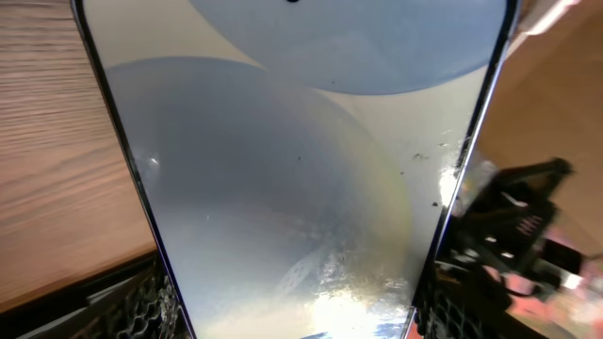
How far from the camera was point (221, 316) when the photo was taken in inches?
3.73

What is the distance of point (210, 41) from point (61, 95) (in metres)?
0.140

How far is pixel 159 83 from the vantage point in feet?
0.191

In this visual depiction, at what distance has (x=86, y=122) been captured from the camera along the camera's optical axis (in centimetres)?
16.9

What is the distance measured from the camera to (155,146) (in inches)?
2.55

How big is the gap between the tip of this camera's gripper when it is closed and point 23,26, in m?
0.144

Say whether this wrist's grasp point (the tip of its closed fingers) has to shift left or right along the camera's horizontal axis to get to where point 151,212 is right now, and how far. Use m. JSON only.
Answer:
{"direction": "left", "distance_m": 0.035}

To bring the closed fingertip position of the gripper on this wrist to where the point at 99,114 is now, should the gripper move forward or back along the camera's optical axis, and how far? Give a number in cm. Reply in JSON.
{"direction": "forward", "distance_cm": 7.4}

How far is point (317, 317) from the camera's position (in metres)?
0.095

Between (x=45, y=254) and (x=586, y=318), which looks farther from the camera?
(x=586, y=318)

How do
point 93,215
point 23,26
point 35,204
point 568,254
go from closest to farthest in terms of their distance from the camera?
point 23,26
point 35,204
point 93,215
point 568,254

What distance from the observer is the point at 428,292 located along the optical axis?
87 millimetres

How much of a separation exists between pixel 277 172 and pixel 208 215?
2.1 centimetres

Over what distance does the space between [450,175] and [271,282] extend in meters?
0.055

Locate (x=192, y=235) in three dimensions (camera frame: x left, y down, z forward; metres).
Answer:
(0.028, 0.017, 0.077)

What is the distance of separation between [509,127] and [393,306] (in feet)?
2.994

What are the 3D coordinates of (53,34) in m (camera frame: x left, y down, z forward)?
(0.105, -0.057, 0.127)

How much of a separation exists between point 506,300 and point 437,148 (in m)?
0.417

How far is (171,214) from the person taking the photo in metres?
0.074

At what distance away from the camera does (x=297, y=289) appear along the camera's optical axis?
3.47 inches

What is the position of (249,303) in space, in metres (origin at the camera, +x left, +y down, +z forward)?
(0.016, 0.040, 0.091)

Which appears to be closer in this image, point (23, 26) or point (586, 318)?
point (23, 26)

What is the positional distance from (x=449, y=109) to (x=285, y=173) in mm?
37

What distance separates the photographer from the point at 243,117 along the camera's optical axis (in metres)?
0.062

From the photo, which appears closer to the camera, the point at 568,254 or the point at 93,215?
the point at 93,215

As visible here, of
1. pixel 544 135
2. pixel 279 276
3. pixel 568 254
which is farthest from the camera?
pixel 544 135

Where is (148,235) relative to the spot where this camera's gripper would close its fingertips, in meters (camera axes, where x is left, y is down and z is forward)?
(0.158, 0.034, 0.220)
